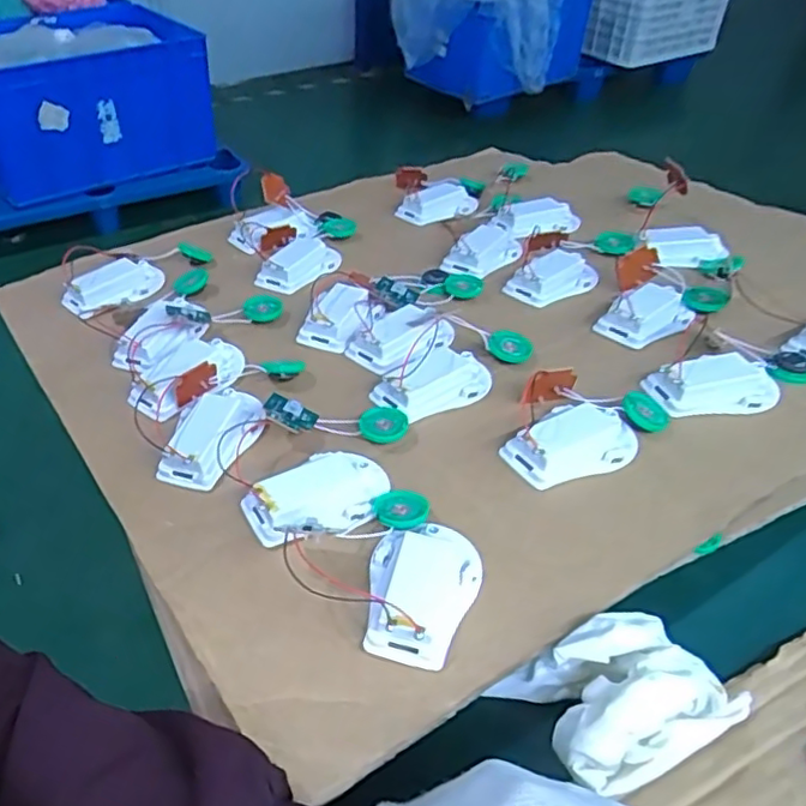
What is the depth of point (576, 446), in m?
0.389
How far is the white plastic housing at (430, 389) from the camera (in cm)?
44.5
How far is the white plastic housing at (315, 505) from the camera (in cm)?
38.0
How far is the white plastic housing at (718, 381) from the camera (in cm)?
43.1
